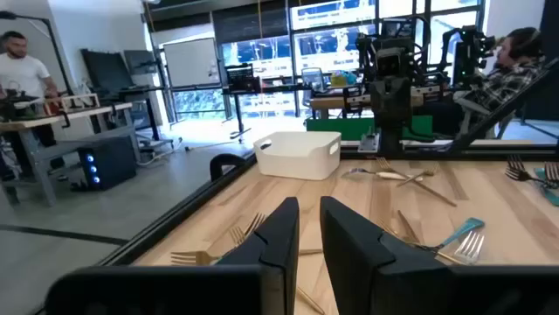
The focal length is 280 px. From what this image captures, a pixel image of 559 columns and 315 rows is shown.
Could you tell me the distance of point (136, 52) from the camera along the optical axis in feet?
13.41

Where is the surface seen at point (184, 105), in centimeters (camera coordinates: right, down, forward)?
(-160.2, -90.1, 463.8)

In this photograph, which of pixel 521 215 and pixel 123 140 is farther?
pixel 123 140

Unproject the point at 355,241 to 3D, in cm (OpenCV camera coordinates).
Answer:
(1.8, 2.0, 7.0)

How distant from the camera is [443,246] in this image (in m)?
0.39

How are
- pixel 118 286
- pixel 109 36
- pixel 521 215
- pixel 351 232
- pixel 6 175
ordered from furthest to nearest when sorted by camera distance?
pixel 109 36 → pixel 6 175 → pixel 521 215 → pixel 351 232 → pixel 118 286

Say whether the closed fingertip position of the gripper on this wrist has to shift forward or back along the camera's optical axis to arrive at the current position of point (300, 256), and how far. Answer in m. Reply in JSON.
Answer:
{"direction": "forward", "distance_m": 0.288}

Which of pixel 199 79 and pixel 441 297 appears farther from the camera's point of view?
pixel 199 79

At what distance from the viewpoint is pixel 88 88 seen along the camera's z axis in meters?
3.46

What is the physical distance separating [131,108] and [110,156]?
100.1cm

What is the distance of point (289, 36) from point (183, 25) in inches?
66.84

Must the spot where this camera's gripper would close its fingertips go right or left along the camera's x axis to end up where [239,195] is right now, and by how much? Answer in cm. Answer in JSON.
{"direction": "left", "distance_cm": 10.2}

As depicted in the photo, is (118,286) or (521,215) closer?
(118,286)

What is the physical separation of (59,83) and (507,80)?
458.7cm

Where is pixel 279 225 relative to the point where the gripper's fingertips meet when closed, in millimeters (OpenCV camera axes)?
(-11, -1, -30)

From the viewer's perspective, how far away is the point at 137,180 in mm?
3243

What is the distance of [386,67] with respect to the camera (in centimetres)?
56.5

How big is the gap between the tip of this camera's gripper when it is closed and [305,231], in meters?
0.36

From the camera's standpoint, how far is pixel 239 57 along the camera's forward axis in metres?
4.23

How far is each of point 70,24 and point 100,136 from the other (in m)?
1.63

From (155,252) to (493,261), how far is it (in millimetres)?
471

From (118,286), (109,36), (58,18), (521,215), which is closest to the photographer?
(118,286)

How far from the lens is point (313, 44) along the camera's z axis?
12.934ft

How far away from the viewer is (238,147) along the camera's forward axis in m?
3.84

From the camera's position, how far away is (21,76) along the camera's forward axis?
9.148 ft

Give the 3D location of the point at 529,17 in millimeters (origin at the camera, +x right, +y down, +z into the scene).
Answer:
(2803, -1621, 3180)

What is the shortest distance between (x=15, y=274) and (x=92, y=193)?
1282 millimetres
